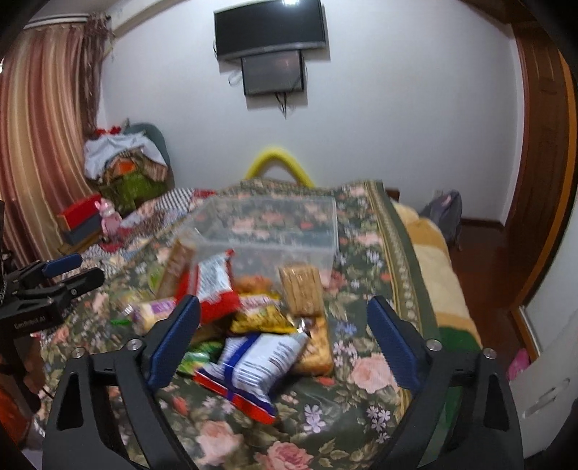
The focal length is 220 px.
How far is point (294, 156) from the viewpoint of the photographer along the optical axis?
4.914 feet

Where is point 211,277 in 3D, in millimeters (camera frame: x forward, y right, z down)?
(246, -81, 43)

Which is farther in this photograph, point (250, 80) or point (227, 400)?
point (250, 80)

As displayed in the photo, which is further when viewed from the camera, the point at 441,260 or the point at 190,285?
the point at 441,260

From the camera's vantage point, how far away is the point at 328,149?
142.6 centimetres

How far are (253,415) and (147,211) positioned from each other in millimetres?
1236

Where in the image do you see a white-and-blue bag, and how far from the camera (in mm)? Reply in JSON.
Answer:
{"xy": [263, 355], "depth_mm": 171}

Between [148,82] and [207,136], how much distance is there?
2.654 ft

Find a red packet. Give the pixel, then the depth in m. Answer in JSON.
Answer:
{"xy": [212, 285], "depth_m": 0.232}

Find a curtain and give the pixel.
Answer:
(43, 144)

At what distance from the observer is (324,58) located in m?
1.073

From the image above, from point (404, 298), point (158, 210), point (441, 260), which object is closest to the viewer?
point (404, 298)

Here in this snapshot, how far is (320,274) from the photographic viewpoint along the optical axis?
0.313 metres

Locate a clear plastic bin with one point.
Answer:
(282, 224)

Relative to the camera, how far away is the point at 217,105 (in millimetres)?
1358

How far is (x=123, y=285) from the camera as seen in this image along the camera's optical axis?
34.4 centimetres

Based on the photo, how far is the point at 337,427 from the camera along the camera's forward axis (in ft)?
0.467

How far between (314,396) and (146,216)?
3.971 ft

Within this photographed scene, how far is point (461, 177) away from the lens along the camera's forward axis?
129.4 centimetres

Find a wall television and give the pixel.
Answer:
[271,29]

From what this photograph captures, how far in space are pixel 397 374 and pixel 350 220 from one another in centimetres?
46.4

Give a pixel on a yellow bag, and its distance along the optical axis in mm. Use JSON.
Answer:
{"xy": [263, 318], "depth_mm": 213}

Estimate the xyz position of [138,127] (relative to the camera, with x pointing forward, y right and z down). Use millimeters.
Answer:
(1430, -1227, -958)
